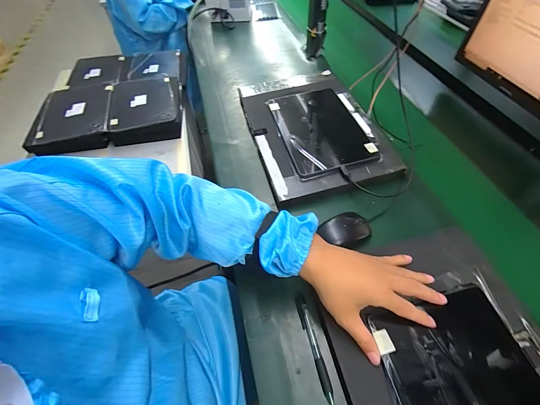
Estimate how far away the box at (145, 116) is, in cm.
81.6
